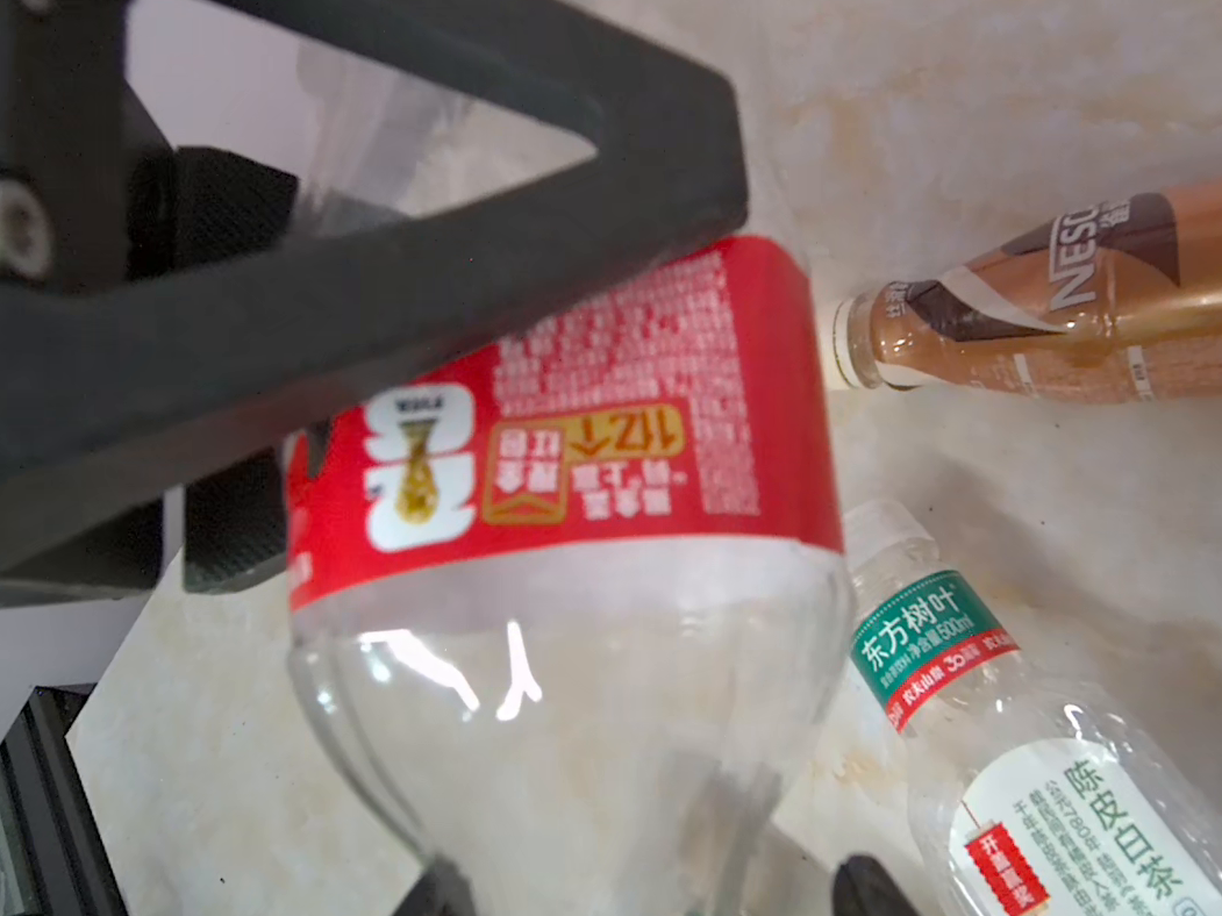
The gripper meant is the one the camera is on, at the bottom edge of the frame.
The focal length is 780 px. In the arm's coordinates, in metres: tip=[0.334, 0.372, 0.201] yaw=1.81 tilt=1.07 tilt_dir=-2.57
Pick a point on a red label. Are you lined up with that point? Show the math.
Red label: at (634, 421)
Spot straight below the gripper: (635, 903)
Offset right in the image ≈ 0.023 m
Offset up in the image ≈ 0.037 m
Image right, in the arm's axes = (cos(yaw), sin(yaw)) = (cos(1.81), sin(1.81)) = (-0.237, 0.972)
Image up, in the arm's axes = (-sin(yaw), cos(yaw)) = (-0.972, -0.237)
Move = offset right × image right + offset up × image up = 0.023 × (-0.237, 0.972) + 0.037 × (-0.972, -0.237) = (-0.041, 0.014) m
Goal = tip + move = (0.334, 0.372) + (-0.041, 0.014) = (0.293, 0.386) m
Distance to move = √((-0.041)² + 0.014²) = 0.043 m
Lined up (within 0.02 m)? 0.043 ≥ 0.02, so no
